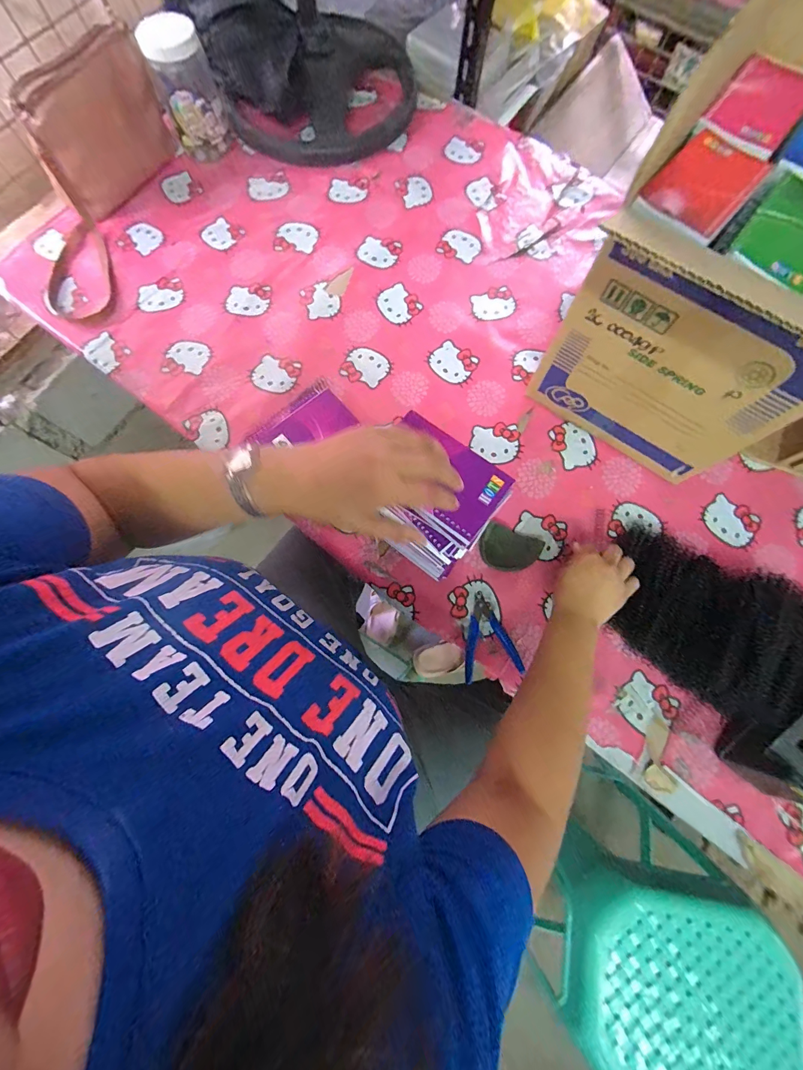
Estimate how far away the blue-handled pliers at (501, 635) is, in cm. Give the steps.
Edges: (478, 593), (522, 676)
Physical size across the view ≈ 13.6 cm
Apparent size = √((522 - 478)² + (676 - 593)²) = 94 px
Focal length ≈ 380 px
Depth = focal length × physical size / apparent size = 380 × 13.6 / 94 = 55.0 cm
